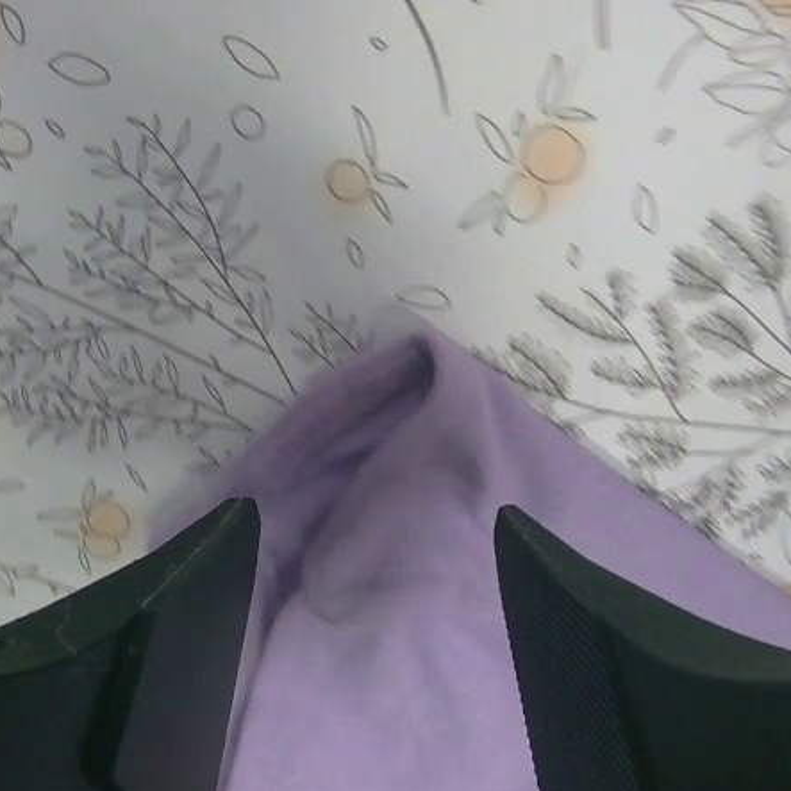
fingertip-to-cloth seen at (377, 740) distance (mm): 87
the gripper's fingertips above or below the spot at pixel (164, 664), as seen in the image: above
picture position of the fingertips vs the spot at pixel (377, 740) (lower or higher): higher
